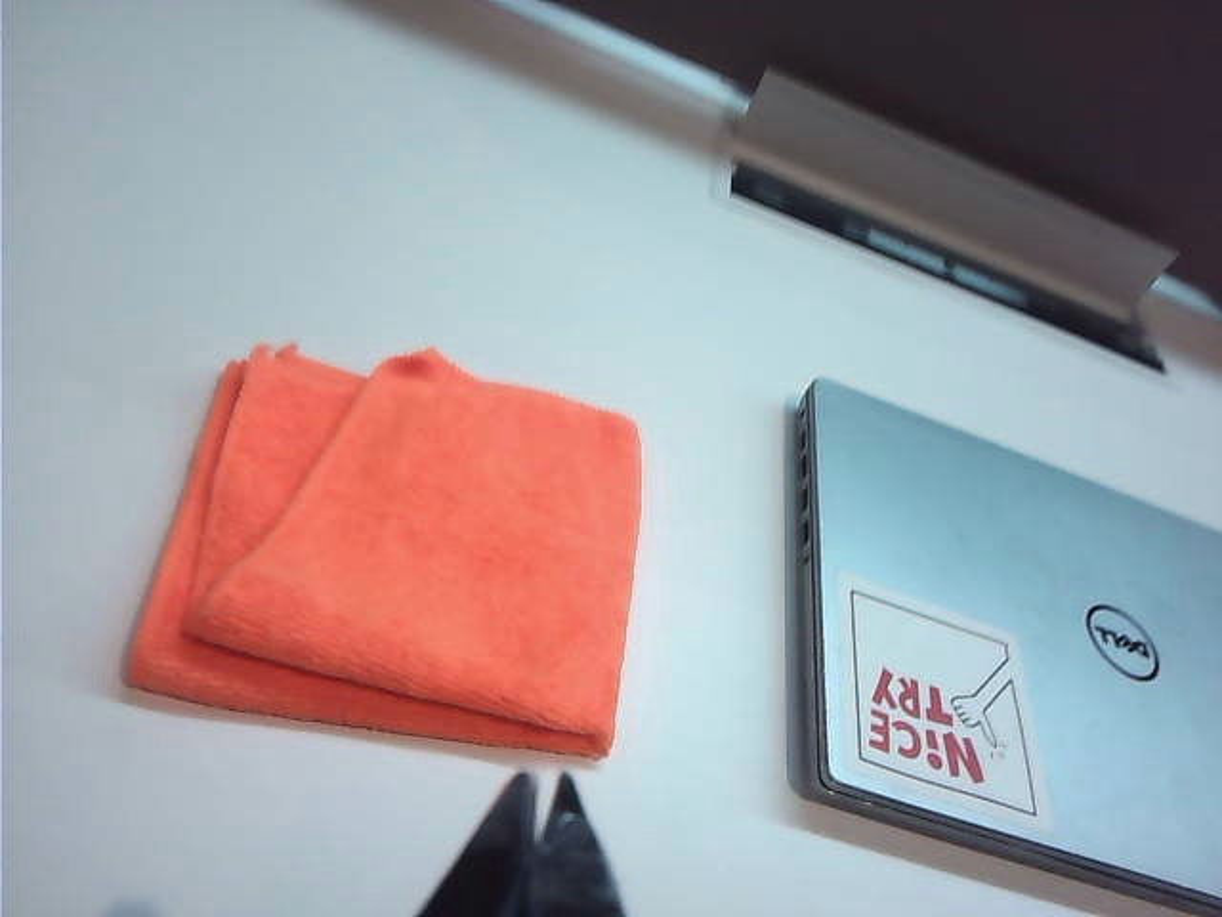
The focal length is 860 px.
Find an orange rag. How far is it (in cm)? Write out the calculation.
Position in the image: (401, 549)
Edge pixels: (181, 508), (631, 571)
Size in the image = √((631 − 181)² + (571 − 508)²) = 454 px
True size ≈ 16.4 cm
Depth = focal length × true size / size in the image = 860 × 16.4 / 454 = 31.1 cm
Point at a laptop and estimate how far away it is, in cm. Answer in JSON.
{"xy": [1007, 625], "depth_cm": 39.3}
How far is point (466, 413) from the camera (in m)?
0.366
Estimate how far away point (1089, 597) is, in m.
0.428
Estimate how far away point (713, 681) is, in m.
0.342
